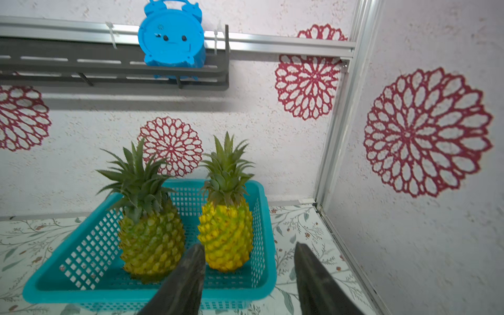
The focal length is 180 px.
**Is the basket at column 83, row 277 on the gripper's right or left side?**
Left

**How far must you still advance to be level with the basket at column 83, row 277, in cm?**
About 12.6 cm

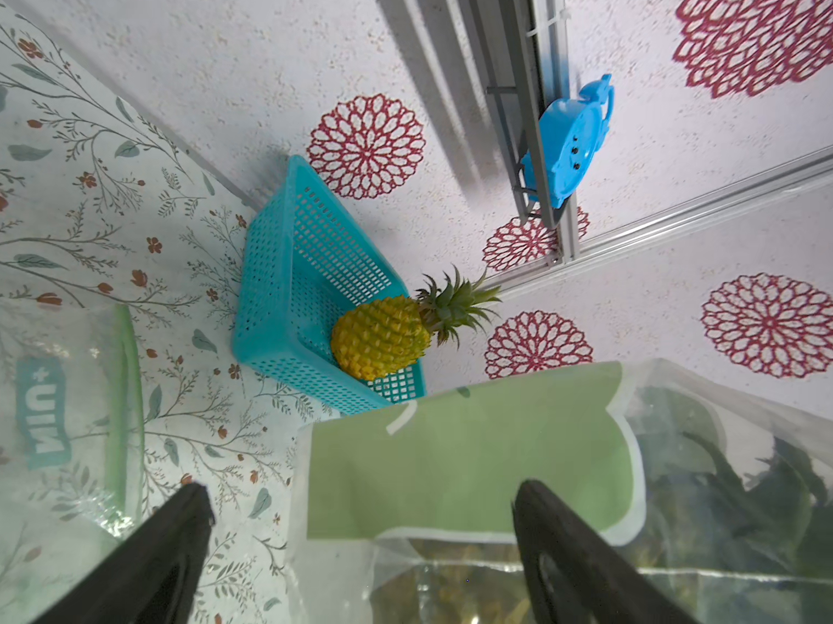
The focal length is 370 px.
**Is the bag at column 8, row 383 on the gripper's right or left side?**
Left

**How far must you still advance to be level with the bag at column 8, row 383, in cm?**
About 11.6 cm

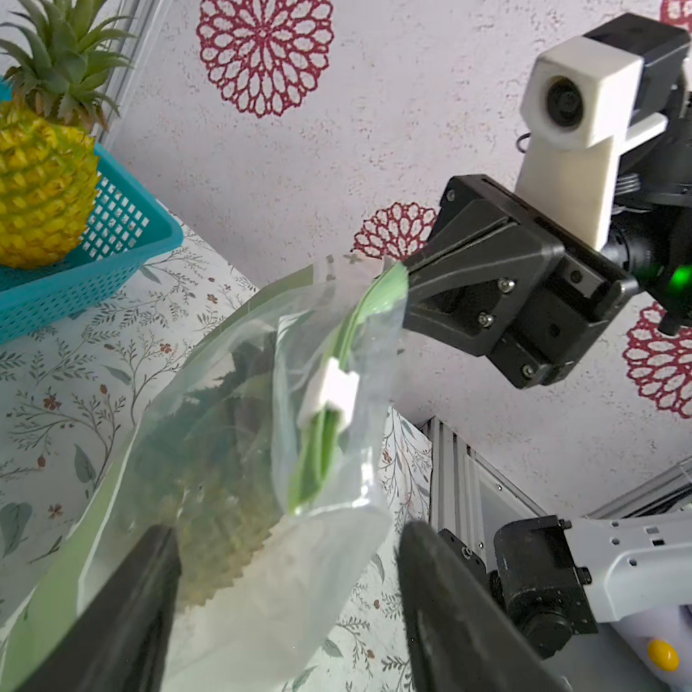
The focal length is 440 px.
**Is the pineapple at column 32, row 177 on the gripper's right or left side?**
Left

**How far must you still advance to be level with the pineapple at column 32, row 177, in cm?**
About 31.9 cm

